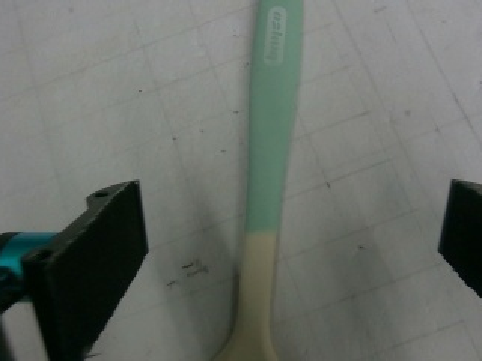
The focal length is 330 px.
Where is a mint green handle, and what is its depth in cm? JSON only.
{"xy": [276, 56], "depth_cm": 12.8}
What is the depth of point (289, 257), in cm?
11.5
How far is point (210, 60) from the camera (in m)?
0.130
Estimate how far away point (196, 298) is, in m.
0.115
